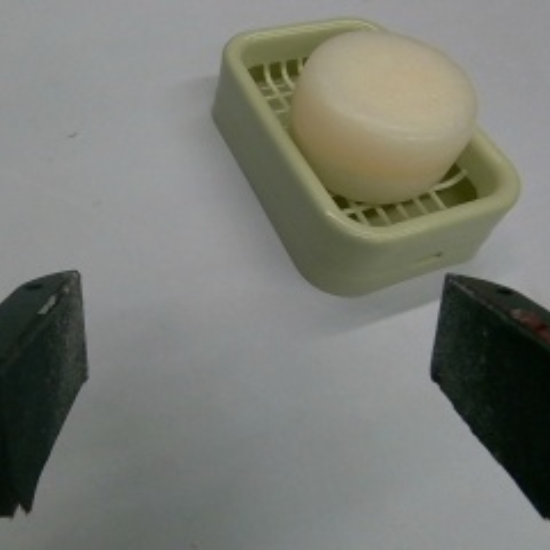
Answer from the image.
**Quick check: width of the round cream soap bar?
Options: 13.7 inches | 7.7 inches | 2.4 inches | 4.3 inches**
2.4 inches

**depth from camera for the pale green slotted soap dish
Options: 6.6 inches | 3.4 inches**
6.6 inches

